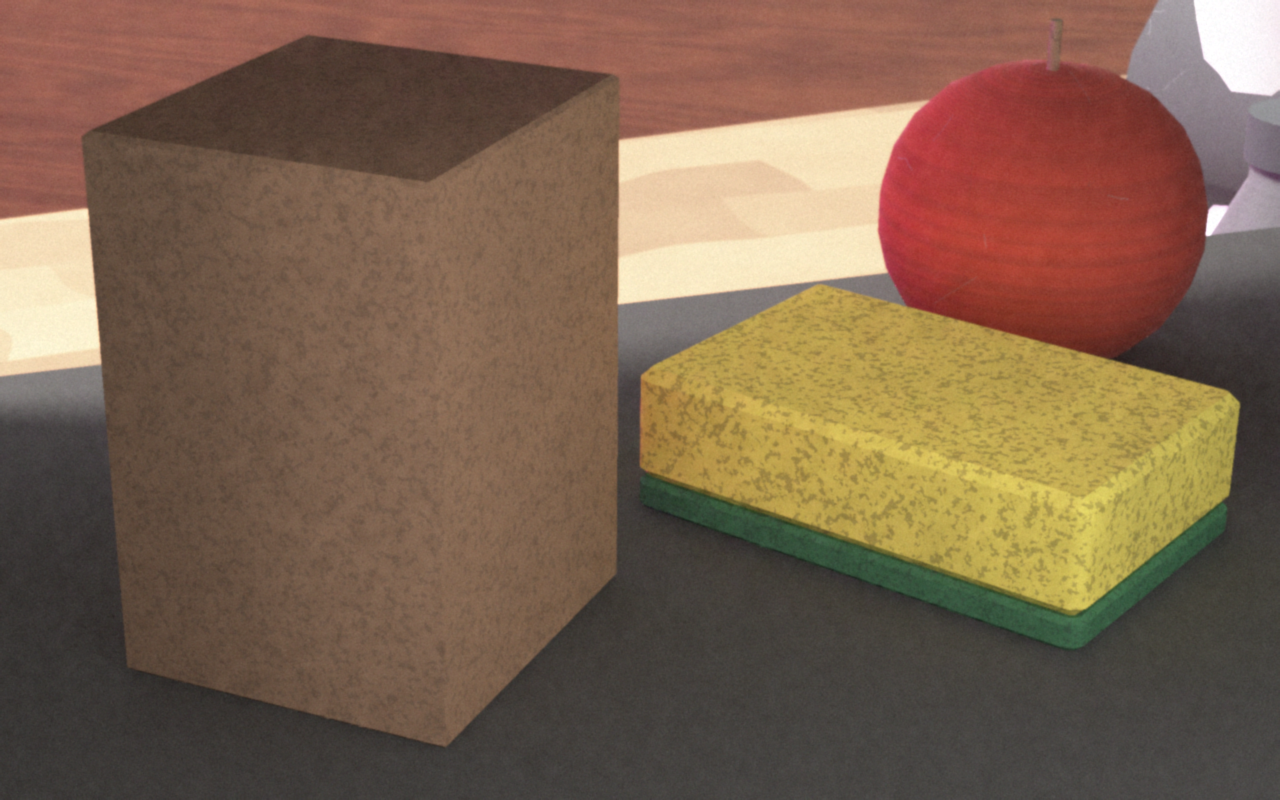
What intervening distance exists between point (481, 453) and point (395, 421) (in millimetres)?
17

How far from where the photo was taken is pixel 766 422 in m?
0.41

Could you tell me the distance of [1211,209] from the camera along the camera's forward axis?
2.632 ft

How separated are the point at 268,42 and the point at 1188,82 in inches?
109.79

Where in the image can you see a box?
[360,374]

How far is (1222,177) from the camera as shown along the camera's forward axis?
783 mm

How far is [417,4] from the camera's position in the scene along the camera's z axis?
11.020 ft

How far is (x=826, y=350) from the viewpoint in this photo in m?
0.43

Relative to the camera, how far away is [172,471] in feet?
1.17

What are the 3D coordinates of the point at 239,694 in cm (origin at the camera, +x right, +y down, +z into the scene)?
(-6.2, 4.6, 36.9)

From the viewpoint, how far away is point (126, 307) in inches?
13.77

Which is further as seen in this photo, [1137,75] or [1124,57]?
[1124,57]

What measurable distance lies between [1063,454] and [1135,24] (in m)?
2.81

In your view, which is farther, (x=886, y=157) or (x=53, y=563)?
(x=886, y=157)

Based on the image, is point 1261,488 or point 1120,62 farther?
point 1120,62

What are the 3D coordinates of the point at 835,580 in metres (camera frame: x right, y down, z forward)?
(0.034, 0.031, 0.408)

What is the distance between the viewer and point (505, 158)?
0.34m

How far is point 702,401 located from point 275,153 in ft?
0.36
